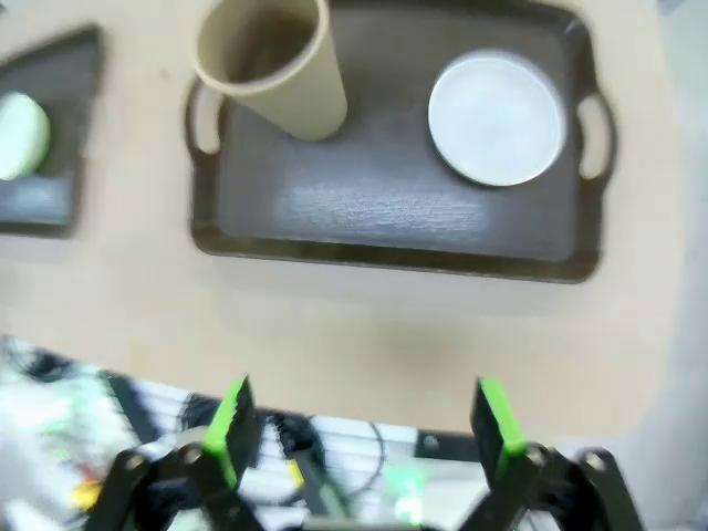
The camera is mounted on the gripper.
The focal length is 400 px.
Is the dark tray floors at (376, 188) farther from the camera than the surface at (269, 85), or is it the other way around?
The dark tray floors at (376, 188), I'd say.
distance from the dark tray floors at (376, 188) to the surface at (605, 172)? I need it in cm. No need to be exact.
Best guess: 22 centimeters.
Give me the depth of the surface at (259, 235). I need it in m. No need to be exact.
Its depth is about 0.39 meters.
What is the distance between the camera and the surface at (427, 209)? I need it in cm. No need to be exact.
Somewhere near 36 centimeters.
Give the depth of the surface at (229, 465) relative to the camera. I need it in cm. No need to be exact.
10 centimeters from the camera.
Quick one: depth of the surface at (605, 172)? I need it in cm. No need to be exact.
32 centimeters.
